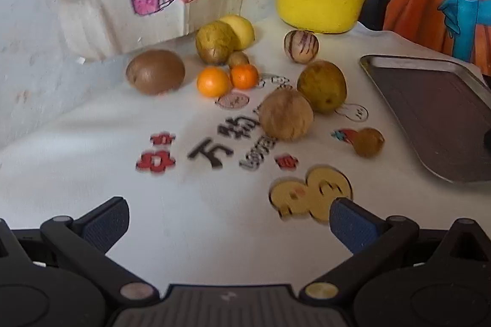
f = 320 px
1. The brown kiwi at column 155, row 72 less wide than 9 centimeters?
a: No
b: Yes
b
2. More than 6.5 centimeters wide: is that true of the tan round fruit at column 285, row 115?
a: No
b: Yes
a
3. Tell me how wide the striped melon at column 300, row 46 is.
a: 5 centimeters
b: 35 centimeters
c: 9 centimeters
d: 18 centimeters
a
4. Say which is more distant from the camera: the brown kiwi at column 155, row 72 or the lemon at column 241, row 31.
a: the lemon
b: the brown kiwi
a
5. Which is at less depth: the small brown fruit at column 368, row 142 or the green-yellow fruit at column 321, row 86?
a: the green-yellow fruit
b: the small brown fruit
b
